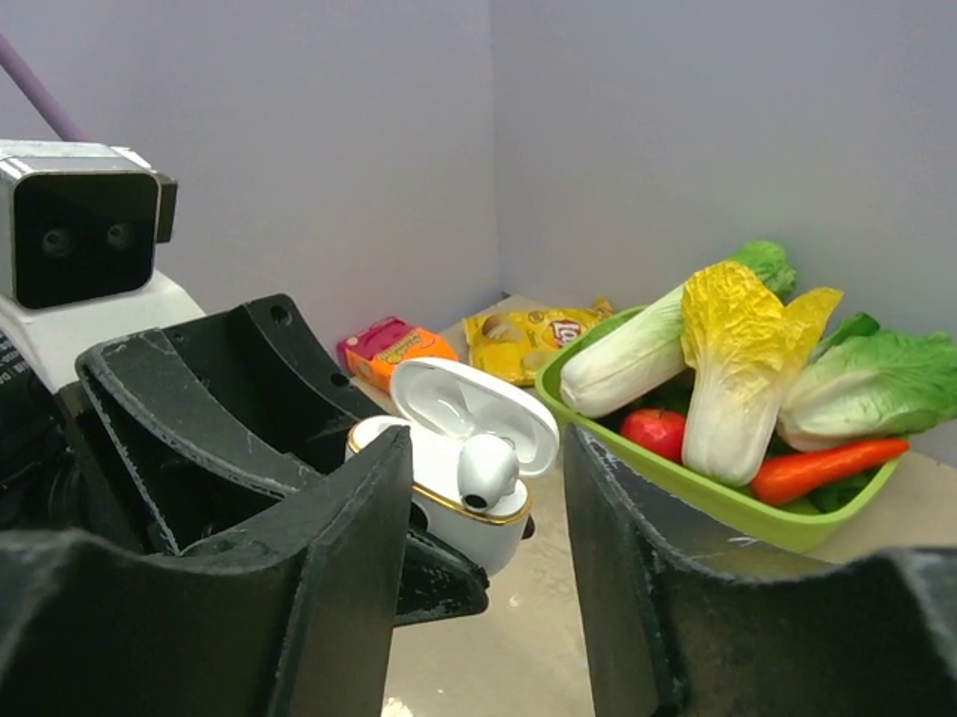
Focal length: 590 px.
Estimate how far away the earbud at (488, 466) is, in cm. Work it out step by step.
Real size ≈ 1.8 cm
Opposite edges: (488, 435), (488, 510)
Size in the image = 510 - 435 = 75 px
Depth = focal length · real size / size in the image = 590 · 1.8 / 75 = 14.2 cm
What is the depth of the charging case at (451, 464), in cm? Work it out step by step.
Real size ≈ 4.5 cm
Opposite edges: (413, 521), (506, 382)
Size in the image = √((506 - 413)² + (521 - 382)²) = 167 px
Depth = focal length · real size / size in the image = 590 · 4.5 / 167 = 15.9 cm
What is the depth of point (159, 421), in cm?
14.8
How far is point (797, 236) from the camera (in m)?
0.66
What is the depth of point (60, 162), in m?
0.16
